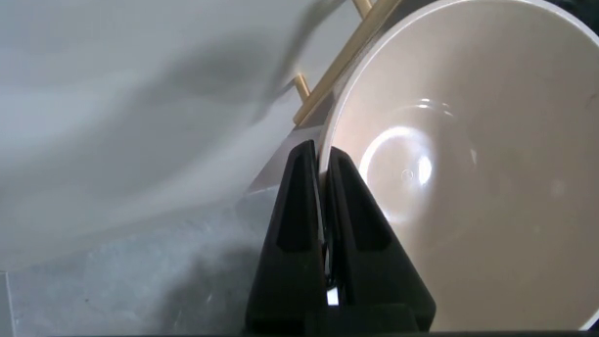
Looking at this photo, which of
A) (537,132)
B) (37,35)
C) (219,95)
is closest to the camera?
(37,35)

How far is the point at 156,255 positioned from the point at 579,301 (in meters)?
0.721

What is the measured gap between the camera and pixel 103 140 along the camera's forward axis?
0.223m

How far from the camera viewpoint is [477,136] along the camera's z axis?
20.0cm

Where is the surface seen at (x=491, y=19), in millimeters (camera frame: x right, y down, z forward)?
(89, -69, 149)

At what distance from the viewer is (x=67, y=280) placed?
618mm

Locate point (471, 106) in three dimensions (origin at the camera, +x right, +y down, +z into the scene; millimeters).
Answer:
(103, -37, 192)

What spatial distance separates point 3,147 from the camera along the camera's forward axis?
0.603 ft

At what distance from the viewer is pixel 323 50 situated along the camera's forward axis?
234 mm

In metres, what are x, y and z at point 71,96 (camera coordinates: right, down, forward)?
(-0.122, -0.039, 0.169)

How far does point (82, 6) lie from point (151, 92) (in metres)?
0.073

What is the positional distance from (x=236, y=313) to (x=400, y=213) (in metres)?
0.648

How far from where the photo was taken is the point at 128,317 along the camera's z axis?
0.646 m

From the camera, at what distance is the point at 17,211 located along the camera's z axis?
0.890 ft

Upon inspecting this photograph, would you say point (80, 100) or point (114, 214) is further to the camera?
point (114, 214)

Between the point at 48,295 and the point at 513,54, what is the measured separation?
792 millimetres

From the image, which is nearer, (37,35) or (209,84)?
(37,35)

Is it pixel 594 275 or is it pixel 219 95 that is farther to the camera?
pixel 219 95

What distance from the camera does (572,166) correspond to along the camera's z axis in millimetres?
180

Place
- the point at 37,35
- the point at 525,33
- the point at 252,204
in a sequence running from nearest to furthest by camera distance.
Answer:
the point at 37,35, the point at 525,33, the point at 252,204

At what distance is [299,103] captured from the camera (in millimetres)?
311

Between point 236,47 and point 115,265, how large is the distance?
0.650m

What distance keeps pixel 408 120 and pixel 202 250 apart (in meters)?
0.663
